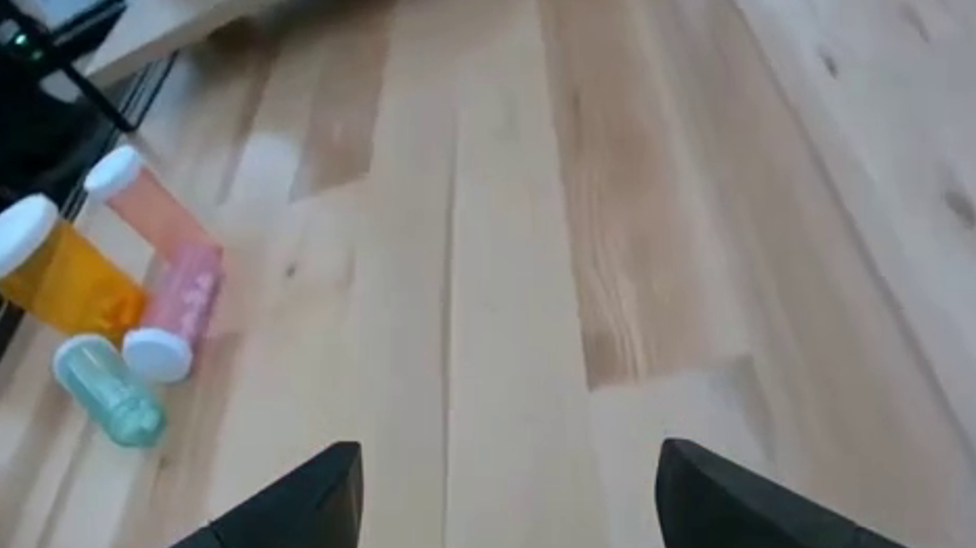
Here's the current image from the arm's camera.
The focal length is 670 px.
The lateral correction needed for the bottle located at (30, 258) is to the left.
